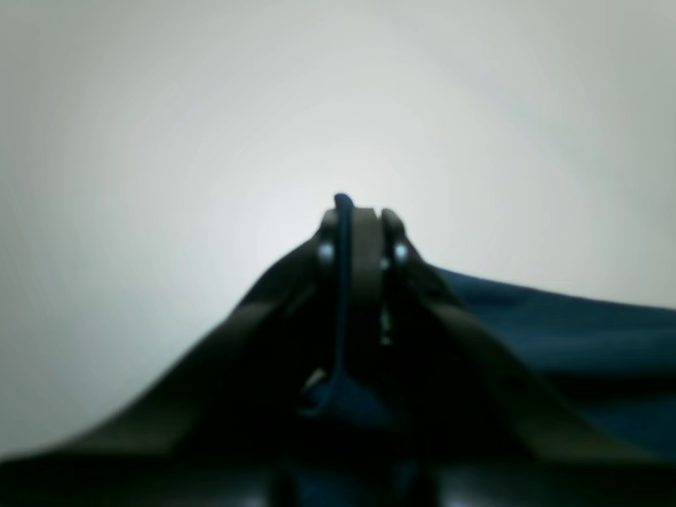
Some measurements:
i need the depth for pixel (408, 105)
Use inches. 8.4 in.
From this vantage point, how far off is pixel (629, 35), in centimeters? 24.6 cm.
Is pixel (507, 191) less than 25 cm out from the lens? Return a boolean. True
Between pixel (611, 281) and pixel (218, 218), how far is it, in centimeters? 19.0 cm.
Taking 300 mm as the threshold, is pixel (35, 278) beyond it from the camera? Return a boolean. False
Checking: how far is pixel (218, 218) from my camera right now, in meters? 0.182 m.
